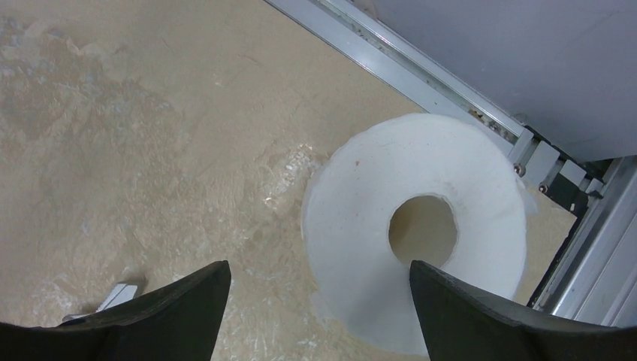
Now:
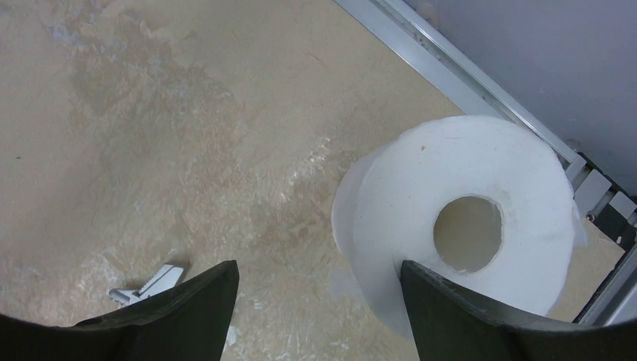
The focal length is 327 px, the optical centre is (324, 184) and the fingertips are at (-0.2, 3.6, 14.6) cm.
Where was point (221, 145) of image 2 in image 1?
[165, 157]
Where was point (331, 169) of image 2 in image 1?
[279, 169]
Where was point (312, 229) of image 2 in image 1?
[266, 230]
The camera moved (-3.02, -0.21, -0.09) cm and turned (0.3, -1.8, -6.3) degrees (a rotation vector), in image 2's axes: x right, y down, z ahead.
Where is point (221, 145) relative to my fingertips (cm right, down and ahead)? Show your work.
Same point in image 1: (165, 157)
Lens distortion: small
Corrected for the turn = (165, 157) rotated by (-0.3, 1.8, 6.3) degrees = (181, 143)
Disparity in x = 181 − 221 = -40 px
Pixels from centre = 181 − 324 = -143 px
Depth = (focal length × move right − pixels from centre × move ahead) ÷ disparity = (327 × (-3.02) − (-143) × (-0.09)) ÷ (-40) = (-987.54 − 12.87) ÷ (-40) = -1000.41 ÷ (-40) = 25.0 cm
Right of the camera = (x − centre x) × depth ÷ focal length = (221 − 324) × 25.0 ÷ 327 = -7.9 cm
Down from the camera = (y − centre y) × depth ÷ focal length = (145 − 184) × 25.0 ÷ 327 = -3.0 cm
Offset = (right, down, depth) − fingertips = (-7.9, -3.0, 25.0) − (-0.2, 3.6, 14.6) = (-7.7, -6.6, 10.4) cm
Between the fingers? no
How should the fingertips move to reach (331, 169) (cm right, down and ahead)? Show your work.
Same point in image 1: (279, 169)
Lens distortion: small
Corrected for the turn = (279, 169) rotated by (-0.3, 1.8, 6.3) degrees = (291, 167)
Disparity in x = 291 − 331 = -40 px
Pixels from centre = 291 − 324 = -33 px
Depth = (focal length × move right − pixels from centre × move ahead) ÷ disparity = (327 × (-3.02) − (-33) × (-0.09)) ÷ (-40) = (-987.54 − 2.97) ÷ (-40) = -990.51 ÷ (-40) = 24.8 cm
Right of the camera = (x − centre x) × depth ÷ focal length = (331 − 324) × 24.8 ÷ 327 = 0.5 cm
Down from the camera = (y − centre y) × depth ÷ focal length = (169 − 184) × 24.8 ÷ 327 = -1.1 cm
Offset = (right, down, depth) − fingertips = (0.5, -1.1, 24.8) − (-0.2, 3.6, 14.6) = (0.7, -4.7, 10.2) cm
Between the fingers? no
